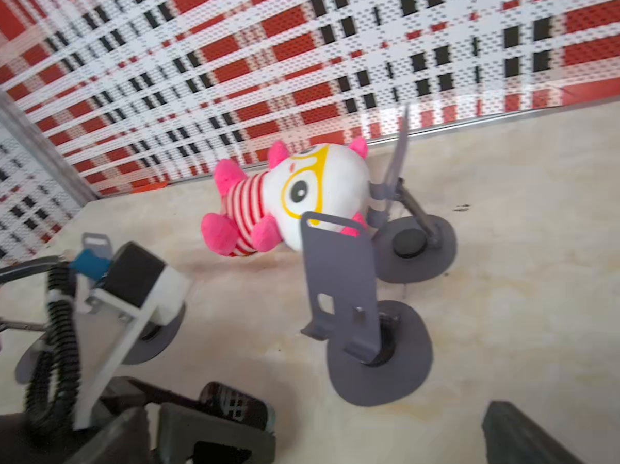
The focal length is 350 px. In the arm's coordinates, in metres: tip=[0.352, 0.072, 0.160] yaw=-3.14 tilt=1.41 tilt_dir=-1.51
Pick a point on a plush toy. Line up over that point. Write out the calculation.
Plush toy: pixel (319, 181)
Spot straight below the gripper: below the image
Gap right in the image ≈ -0.015 m
Gap up in the image ≈ 0.247 m
Image right, in the arm's axes = (cos(yaw), sin(yaw)) = (cos(-3.14), sin(-3.14)) = (-1.000, -0.002)
Image up, in the arm's axes = (-sin(yaw), cos(yaw)) = (0.002, -1.000)
Move = gap right * image right + gap up * image up = -0.015 * (-1.000, -0.002) + 0.247 * (0.002, -1.000) = (0.015, -0.247) m
New position = tip + move = (0.352, 0.072) + (0.015, -0.247) = (0.367, -0.175) m
Distance to move = sqrt(0.015^2 + (-0.247)^2) = 0.247 m
Lined up already (within 0.02 m)? 0.247 >= 0.02, so no
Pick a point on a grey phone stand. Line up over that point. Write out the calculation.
Grey phone stand: pixel (374, 333)
Spot straight below the gripper: below the image
Gap right in the image ≈ 0.009 m
Gap up in the image ≈ 0.093 m
Image right, in the arm's axes = (cos(yaw), sin(yaw)) = (cos(-3.14), sin(-3.14)) = (-1.000, -0.002)
Image up, in the arm's axes = (-sin(yaw), cos(yaw)) = (0.002, -1.000)
Move = gap right * image right + gap up * image up = 0.009 * (-1.000, -0.002) + 0.093 * (0.002, -1.000) = (-0.009, -0.093) m
New position = tip + move = (0.352, 0.072) + (-0.009, -0.093) = (0.343, -0.021) m
Distance to move = sqrt((-0.009)^2 + (-0.093)^2) = 0.093 m
Lined up already (within 0.02 m)? 0.093 >= 0.02, so no
